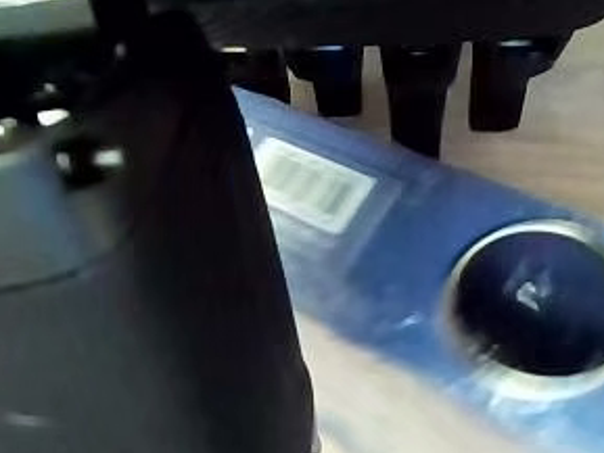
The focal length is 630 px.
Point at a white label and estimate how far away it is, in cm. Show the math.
Location: (308, 188)
Edge pixels: (293, 216), (319, 156)
Apparent span = √((319 − 293)² + (216 − 156)²) = 65 px
Physical span ≈ 1.4 cm
Depth = focal length × physical span / apparent span = 630 × 1.4 / 65 = 13.6 cm
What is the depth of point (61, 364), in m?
0.055
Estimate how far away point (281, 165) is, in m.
0.132
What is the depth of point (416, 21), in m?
0.072
